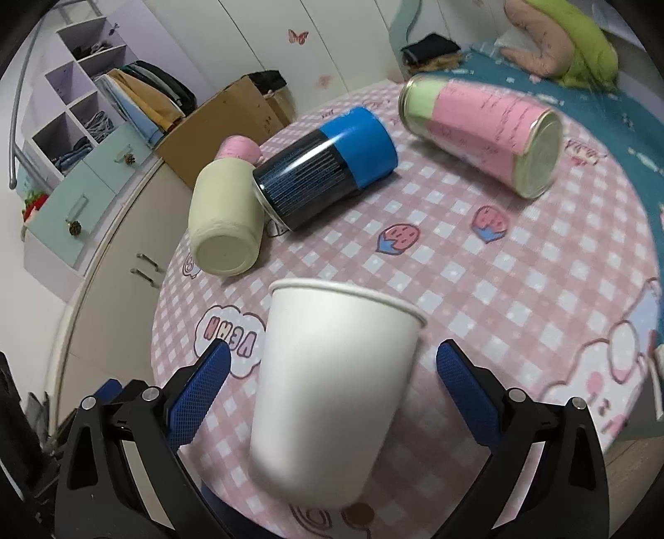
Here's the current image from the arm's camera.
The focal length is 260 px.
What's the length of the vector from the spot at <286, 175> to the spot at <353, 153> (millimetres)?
51 mm
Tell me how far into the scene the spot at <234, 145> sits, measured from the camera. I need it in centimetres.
32.4 cm
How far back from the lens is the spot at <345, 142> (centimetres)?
17.2 cm
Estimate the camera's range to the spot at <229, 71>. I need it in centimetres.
111.4 cm
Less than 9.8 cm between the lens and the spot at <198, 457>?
No
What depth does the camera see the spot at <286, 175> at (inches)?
7.0 in
